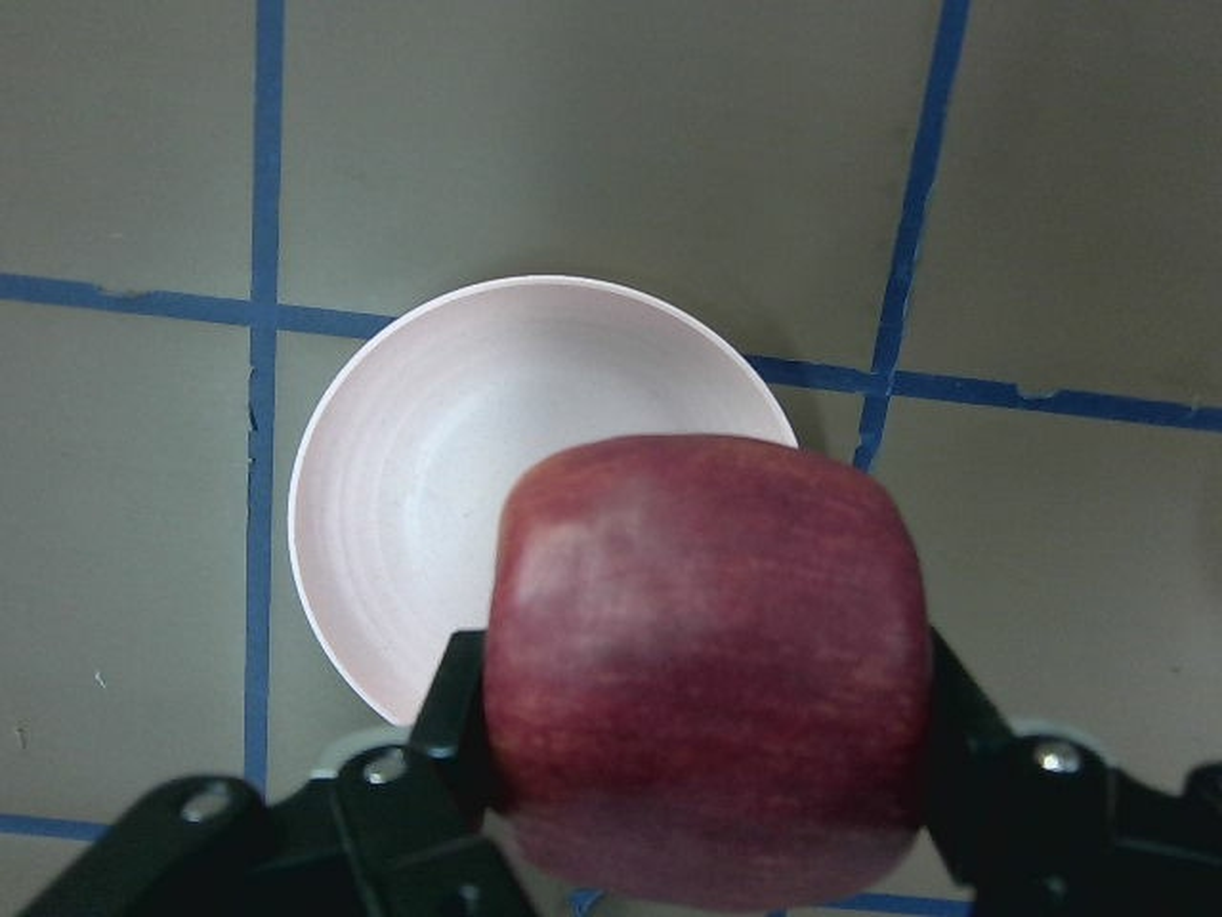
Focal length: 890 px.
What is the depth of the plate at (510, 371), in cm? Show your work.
Real span ≈ 18.0 cm
Edge pixels: (301, 595), (688, 315)
Apparent span = √((688 − 301)² + (595 − 315)²) = 478 px
Depth = focal length × real span ÷ apparent span = 890 × 18.0 ÷ 478 = 33.5 cm
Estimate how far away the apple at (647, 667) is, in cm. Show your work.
Real span ≈ 6.2 cm
Edge pixels: (485, 657), (927, 686)
Apparent span = √((927 − 485)² + (686 − 657)²) = 443 px
Depth = focal length × real span ÷ apparent span = 890 × 6.2 ÷ 443 = 12.5 cm
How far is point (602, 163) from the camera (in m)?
0.330
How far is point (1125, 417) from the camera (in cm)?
35.5
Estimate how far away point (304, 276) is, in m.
0.340
